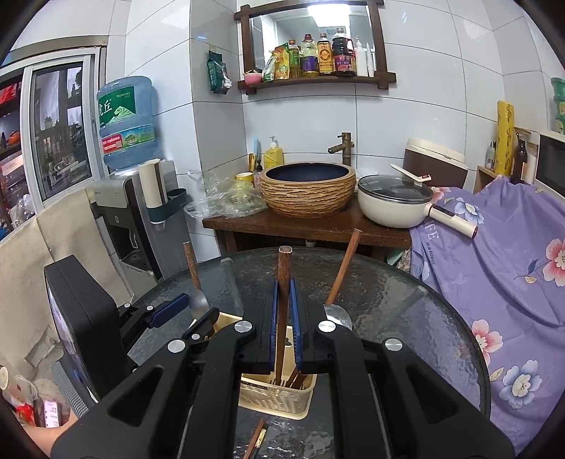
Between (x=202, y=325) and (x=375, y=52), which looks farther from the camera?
(x=375, y=52)

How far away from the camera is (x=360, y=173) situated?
101.7 centimetres

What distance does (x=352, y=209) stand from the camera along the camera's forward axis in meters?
0.824

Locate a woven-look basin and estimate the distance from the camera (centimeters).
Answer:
(307, 194), 70.4 centimeters

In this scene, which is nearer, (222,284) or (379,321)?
(379,321)

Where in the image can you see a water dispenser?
(127, 198)

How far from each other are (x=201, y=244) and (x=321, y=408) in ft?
3.059

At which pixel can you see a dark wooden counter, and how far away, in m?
(311,226), 0.732 m

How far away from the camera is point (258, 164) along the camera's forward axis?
1.077 metres

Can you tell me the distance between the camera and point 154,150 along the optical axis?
30.62 inches

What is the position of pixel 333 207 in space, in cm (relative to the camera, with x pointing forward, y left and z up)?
(75.4, -18.2, 7.2)

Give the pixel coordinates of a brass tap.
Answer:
(344, 143)

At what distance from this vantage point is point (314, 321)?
8.5 cm

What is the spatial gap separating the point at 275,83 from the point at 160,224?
2.667ft

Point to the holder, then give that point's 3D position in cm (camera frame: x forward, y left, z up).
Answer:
[279, 399], at (17.4, 0.3, -17.8)

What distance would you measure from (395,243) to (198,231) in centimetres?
84.4

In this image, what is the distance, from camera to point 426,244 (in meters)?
0.593

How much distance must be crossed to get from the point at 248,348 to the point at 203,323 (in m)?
0.131

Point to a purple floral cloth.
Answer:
(494,254)

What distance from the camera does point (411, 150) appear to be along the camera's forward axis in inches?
28.79

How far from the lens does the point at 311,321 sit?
3.32 inches

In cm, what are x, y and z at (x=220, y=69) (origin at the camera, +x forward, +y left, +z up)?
(72.8, 26.5, 68.1)

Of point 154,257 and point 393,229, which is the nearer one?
point 393,229
